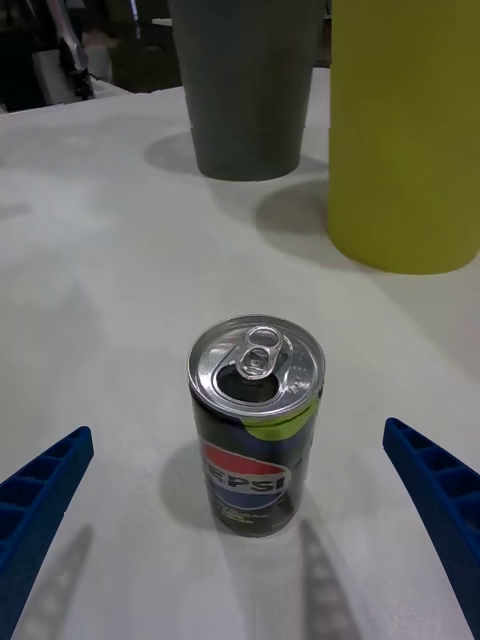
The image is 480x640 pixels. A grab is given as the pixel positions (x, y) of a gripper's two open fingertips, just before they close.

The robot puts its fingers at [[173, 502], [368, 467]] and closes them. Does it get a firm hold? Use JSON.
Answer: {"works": false, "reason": "slips"}

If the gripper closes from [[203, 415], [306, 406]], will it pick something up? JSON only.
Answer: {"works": false, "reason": "too_narrow"}

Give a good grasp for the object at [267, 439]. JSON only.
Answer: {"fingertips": [[168, 404], [342, 410]]}

